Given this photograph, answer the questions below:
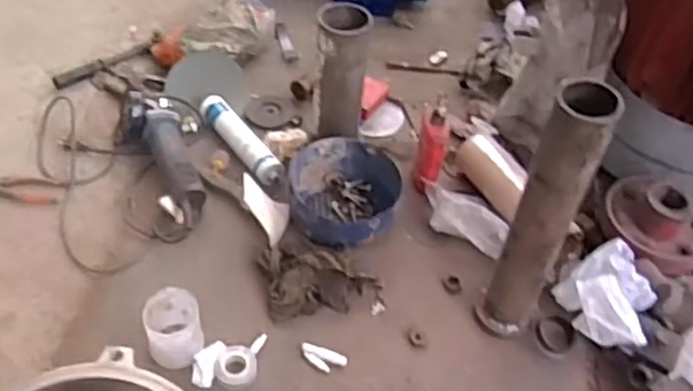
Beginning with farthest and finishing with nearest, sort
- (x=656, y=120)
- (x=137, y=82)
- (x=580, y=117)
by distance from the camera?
(x=137, y=82)
(x=656, y=120)
(x=580, y=117)

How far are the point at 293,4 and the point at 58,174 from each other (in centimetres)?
72.8

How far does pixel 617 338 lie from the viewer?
1.11 meters

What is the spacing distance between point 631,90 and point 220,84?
78.5 cm

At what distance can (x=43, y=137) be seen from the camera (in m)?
1.38

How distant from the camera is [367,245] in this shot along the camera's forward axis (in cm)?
120.7

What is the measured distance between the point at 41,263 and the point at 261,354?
0.41m

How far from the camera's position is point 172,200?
49.02 inches

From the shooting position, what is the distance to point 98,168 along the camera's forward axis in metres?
1.34

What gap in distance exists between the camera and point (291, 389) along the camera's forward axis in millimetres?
1062

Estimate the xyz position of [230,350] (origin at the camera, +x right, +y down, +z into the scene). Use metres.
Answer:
(-0.173, 0.230, 1.087)

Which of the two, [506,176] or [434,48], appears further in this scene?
[434,48]

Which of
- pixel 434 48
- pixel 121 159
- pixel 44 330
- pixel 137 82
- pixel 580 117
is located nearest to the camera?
pixel 580 117

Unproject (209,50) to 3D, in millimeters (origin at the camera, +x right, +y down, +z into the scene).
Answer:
(-286, -304, 1528)

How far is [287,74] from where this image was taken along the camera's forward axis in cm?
157.6

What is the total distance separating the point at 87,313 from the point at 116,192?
0.26 meters

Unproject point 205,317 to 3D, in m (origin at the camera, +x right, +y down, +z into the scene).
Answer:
(-0.221, 0.191, 1.142)

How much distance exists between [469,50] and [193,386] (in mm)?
1047

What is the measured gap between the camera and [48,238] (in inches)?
48.86

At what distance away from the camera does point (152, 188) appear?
1.33m

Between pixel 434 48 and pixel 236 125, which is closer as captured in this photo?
pixel 236 125

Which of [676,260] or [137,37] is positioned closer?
[676,260]

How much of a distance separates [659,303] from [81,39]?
4.251 ft
